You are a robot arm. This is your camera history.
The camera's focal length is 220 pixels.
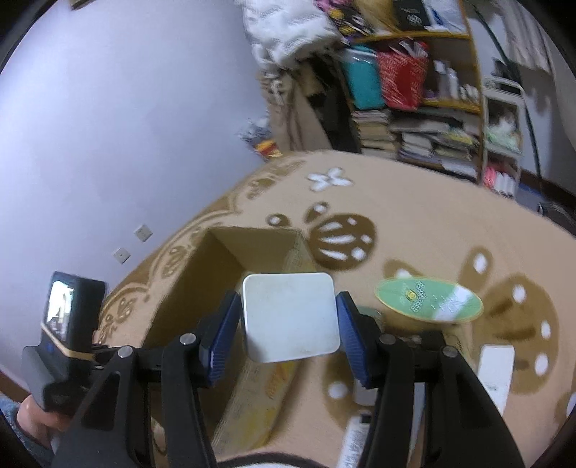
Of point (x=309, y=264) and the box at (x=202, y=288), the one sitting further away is the box at (x=202, y=288).
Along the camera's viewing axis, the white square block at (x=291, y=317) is 4.3 inches out.
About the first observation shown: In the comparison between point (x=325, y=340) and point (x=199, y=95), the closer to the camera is point (x=325, y=340).
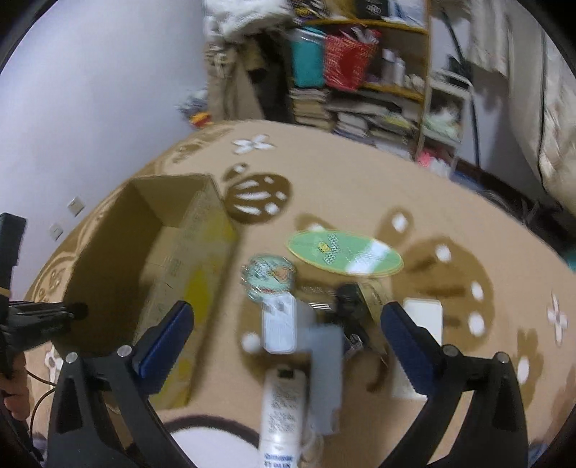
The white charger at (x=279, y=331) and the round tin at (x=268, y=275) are 2.9 inches apart.
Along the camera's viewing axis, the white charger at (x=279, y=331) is 6.8 inches out.
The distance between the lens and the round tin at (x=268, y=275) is 9.3 inches.
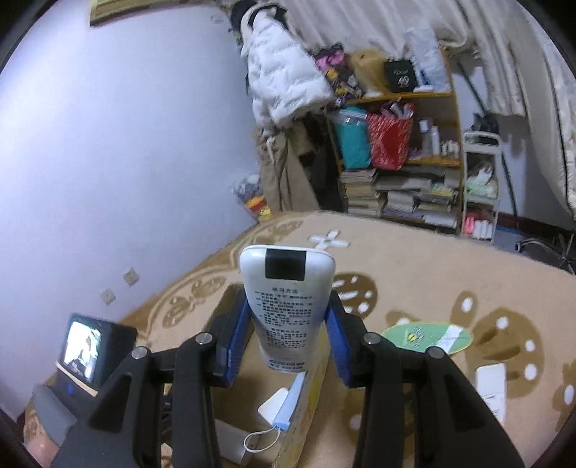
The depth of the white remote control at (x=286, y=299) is 3.9 inches.
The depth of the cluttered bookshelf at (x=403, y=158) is 33.9 inches.
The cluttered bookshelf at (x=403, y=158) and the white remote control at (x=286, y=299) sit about 39.7 inches from each other.
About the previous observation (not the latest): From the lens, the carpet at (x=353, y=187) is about 13.1 inches away.
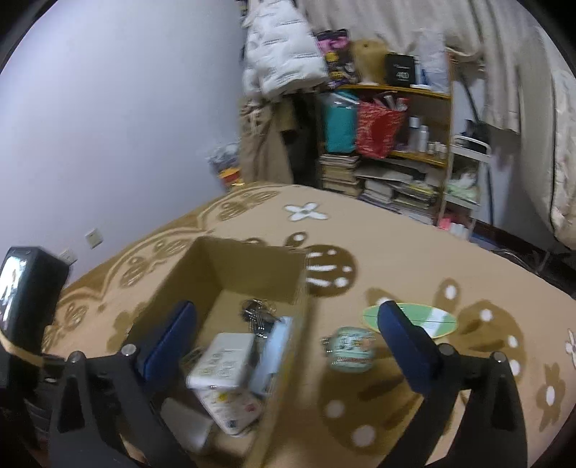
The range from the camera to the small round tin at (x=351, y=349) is 8.6 inches.
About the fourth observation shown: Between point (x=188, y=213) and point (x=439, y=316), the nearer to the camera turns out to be point (x=439, y=316).
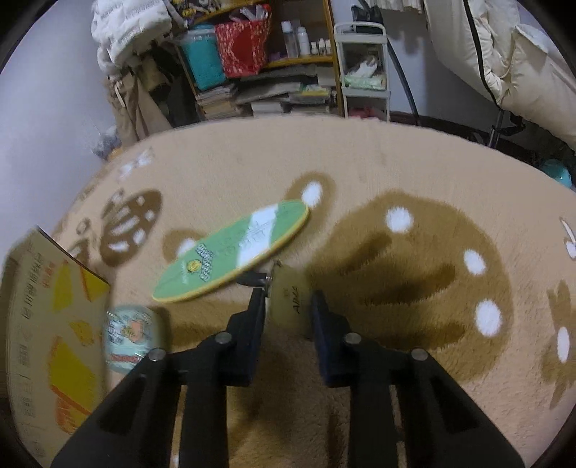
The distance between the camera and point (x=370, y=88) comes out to 25.4 inches.
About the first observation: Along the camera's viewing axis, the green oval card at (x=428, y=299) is 8.6 inches out.
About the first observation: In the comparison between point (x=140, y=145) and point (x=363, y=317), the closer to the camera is point (x=363, y=317).
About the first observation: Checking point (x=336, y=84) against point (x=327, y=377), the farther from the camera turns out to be point (x=336, y=84).
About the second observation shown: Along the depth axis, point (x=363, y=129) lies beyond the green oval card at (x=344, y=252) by 27.5 inches.
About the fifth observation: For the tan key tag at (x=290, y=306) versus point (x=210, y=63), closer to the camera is the tan key tag at (x=290, y=306).
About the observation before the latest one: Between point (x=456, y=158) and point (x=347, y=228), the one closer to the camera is point (x=347, y=228).
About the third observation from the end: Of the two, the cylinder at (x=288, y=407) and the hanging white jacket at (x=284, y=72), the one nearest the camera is the cylinder.
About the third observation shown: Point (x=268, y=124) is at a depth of 40.7 inches.
